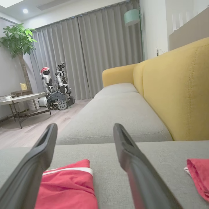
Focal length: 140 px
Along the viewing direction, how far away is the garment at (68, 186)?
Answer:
The garment at (68, 186) sits about 25 centimeters away.
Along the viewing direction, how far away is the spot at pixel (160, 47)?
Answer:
The spot at pixel (160, 47) sits about 205 centimeters away.
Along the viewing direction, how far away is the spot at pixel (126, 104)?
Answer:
The spot at pixel (126, 104) sits about 108 centimeters away.
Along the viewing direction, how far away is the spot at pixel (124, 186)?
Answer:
The spot at pixel (124, 186) sits about 29 centimeters away.
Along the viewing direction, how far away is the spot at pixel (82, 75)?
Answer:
The spot at pixel (82, 75) sits about 385 centimeters away.
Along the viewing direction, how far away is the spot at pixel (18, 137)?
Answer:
The spot at pixel (18, 137) sits about 170 centimeters away.
